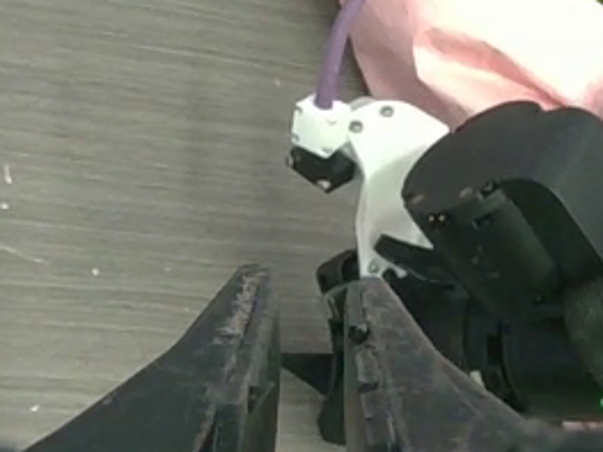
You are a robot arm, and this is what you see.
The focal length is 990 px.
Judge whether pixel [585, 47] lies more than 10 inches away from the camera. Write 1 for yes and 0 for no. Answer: 1
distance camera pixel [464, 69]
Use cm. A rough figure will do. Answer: Approximately 53 centimeters.
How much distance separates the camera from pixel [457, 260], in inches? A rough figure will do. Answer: It's 13 inches away.
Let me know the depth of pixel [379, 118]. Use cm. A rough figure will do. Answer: Estimated at 40 centimeters.
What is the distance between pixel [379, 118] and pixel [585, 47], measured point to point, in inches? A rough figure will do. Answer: My estimate is 7 inches.
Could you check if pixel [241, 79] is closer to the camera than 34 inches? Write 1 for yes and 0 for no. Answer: 1
